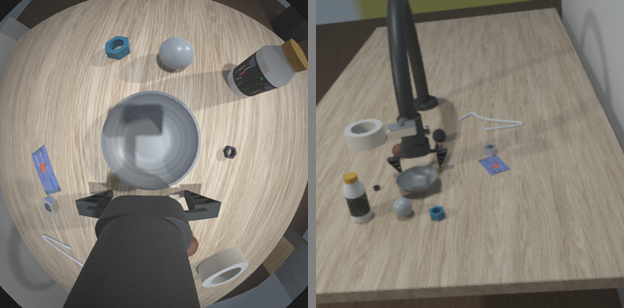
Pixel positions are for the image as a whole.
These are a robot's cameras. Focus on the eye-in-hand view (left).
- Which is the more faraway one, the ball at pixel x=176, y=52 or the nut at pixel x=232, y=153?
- The nut lies farther out.
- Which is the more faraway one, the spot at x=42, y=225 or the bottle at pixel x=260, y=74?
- The spot at x=42, y=225 lies farther out.
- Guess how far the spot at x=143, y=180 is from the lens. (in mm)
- I'd say 144 millimetres.
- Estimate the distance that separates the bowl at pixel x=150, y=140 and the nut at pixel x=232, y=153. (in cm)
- It's about 11.2 centimetres.
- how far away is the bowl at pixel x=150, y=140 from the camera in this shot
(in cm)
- 15.0 centimetres or so.
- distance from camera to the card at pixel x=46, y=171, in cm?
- 16.6 centimetres from the camera.
